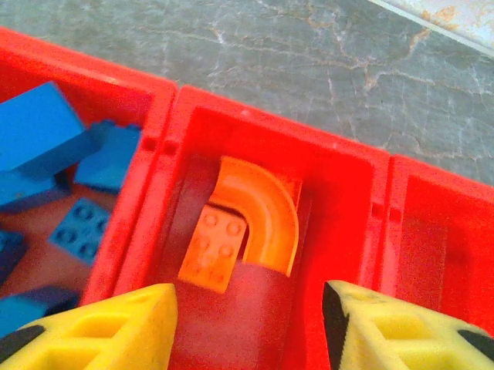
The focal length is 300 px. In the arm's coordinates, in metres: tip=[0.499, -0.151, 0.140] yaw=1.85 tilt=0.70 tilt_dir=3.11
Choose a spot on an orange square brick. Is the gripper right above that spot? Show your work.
Orange square brick: at (214, 248)
Where the gripper would land: (210, 274)
Error right in the image ≈ 0.002 m
Error up in the image ≈ 0.016 m
Image right, in the arm's axes = (cos(yaw), sin(yaw)) = (cos(1.85), sin(1.85)) = (-0.276, 0.961)
Image up, in the arm's axes = (-sin(yaw), cos(yaw)) = (-0.961, -0.276)
Move = error right * image right + error up * image up = 0.002 * (-0.276, 0.961) + 0.016 * (-0.961, -0.276) = (-0.016, -0.002) m
Target = tip + move = (0.499, -0.151) + (-0.016, -0.002) = (0.483, -0.153) m
Length of the move = sqrt((-0.016)^2 + (-0.002)^2) = 0.016 m
Lined up (within 0.02 m)? 0.016 < 0.02, so yes
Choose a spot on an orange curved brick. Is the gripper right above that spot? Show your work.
Orange curved brick: at (266, 208)
Where the gripper would land: (210, 274)
Error right in the image ≈ 0.037 m
Error up in the image ≈ 0.041 m
Image right, in the arm's axes = (cos(yaw), sin(yaw)) = (cos(1.85), sin(1.85)) = (-0.276, 0.961)
Image up, in the arm's axes = (-sin(yaw), cos(yaw)) = (-0.961, -0.276)
Move = error right * image right + error up * image up = 0.037 * (-0.276, 0.961) + 0.041 * (-0.961, -0.276) = (-0.050, 0.024) m
Target = tip + move = (0.499, -0.151) + (-0.050, 0.024) = (0.449, -0.127) m
Length of the move = sqrt((-0.050)^2 + 0.024^2) = 0.055 m
Lined up (within 0.02 m)? 0.055 >= 0.02, so no
